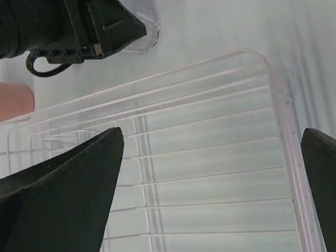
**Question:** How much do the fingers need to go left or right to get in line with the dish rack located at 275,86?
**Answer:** Right by 6.5 cm

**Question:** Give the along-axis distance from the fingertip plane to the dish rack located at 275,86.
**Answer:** 13.6 cm

